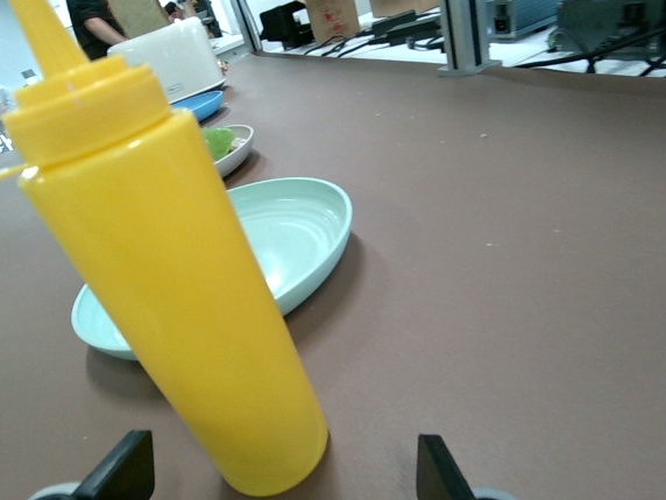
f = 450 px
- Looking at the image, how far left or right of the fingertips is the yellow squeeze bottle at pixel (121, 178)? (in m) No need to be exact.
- 0.03 meters to the left
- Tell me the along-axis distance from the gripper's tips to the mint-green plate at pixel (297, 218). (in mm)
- 198 millimeters
